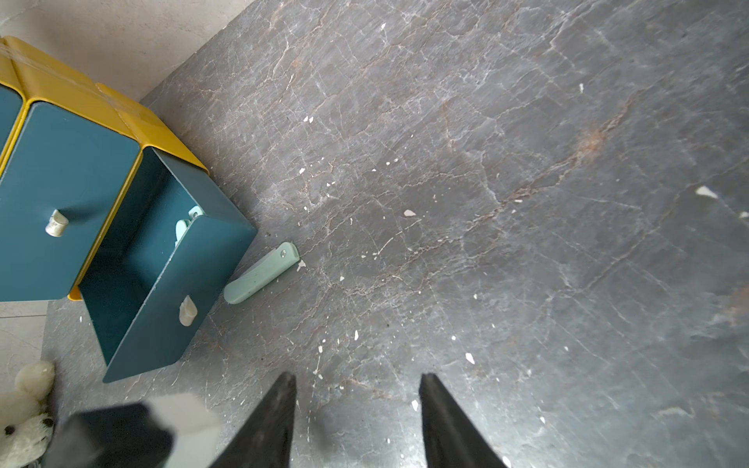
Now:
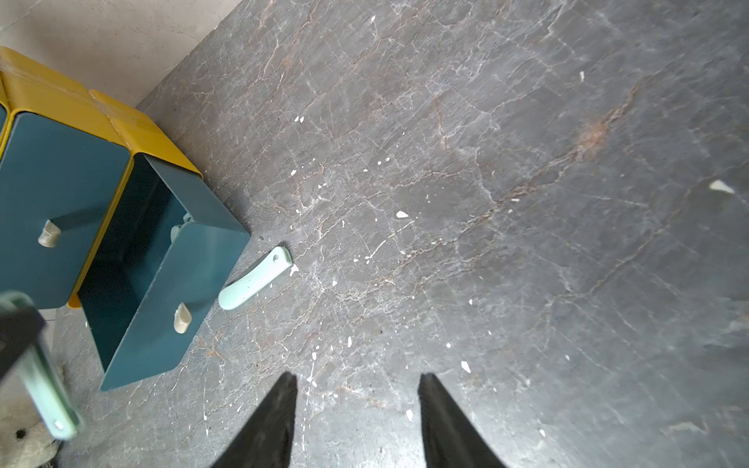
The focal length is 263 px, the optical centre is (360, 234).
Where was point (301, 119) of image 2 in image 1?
[310, 120]
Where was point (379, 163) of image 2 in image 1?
[388, 163]
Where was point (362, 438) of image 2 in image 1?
[368, 428]
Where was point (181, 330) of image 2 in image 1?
[187, 323]
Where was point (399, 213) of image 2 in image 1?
[407, 212]
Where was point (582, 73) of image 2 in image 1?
[581, 85]
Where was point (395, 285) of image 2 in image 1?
[402, 280]
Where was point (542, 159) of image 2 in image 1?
[543, 163]
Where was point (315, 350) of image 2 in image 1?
[321, 343]
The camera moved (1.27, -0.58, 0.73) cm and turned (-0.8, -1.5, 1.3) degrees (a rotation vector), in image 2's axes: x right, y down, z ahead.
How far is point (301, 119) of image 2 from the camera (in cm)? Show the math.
In image 1: (310, 120)
Lens distortion: small, but non-square pixels can throw off triangulation
Estimated depth ≈ 26.7 cm
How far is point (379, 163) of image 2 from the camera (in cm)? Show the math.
In image 1: (388, 163)
Lens distortion: small
Corrected for the turn = (388, 163) rotated by (0.8, 1.5, -1.3) degrees = (393, 158)
Parallax in x = 393 - 379 = 14 px
Pixels from centre = 393 - 360 = 33 px
Depth = (focal length · move right - pixels from centre · move ahead) / parallax = (263 · 1.27 - 33 · 0.73) / 14 = (334.01 - 24.09) / 14 = 309.92 / 14 = 22.1 cm
